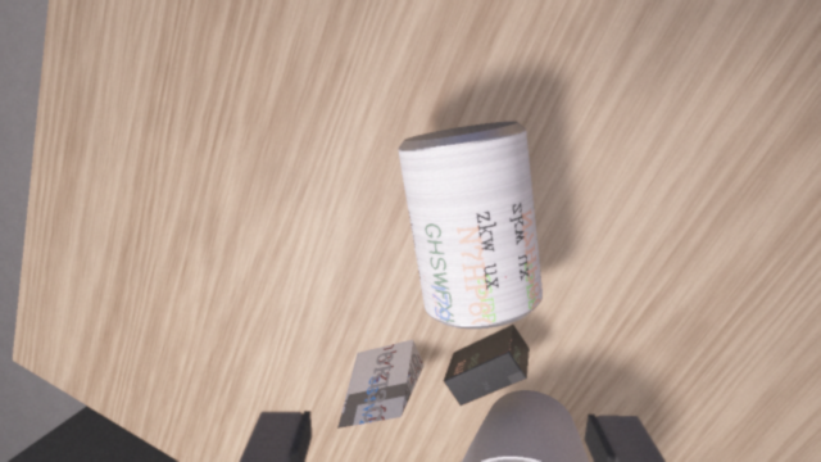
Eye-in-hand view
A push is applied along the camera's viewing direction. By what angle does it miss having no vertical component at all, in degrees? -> 67
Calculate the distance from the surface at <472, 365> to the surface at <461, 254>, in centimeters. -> 9.9
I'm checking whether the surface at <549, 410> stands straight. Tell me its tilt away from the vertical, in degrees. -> 11
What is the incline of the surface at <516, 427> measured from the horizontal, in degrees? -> 81
